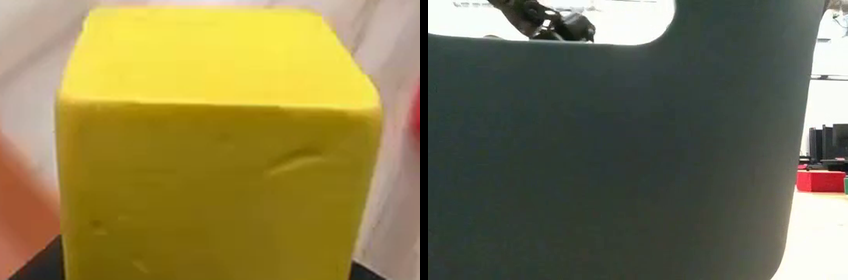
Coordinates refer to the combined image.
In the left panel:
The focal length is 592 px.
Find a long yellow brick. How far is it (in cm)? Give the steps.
Location: (213, 222)
Opposite edges: (62, 237), (357, 237)
Size in the image = 357 - 62 = 295 px
Physical size: about 2.6 cm
Depth = focal length * physical size / size in the image = 592 * 2.6 / 295 = 5.2 cm
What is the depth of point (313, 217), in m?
0.050
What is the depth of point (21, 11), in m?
0.311
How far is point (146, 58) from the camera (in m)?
0.055
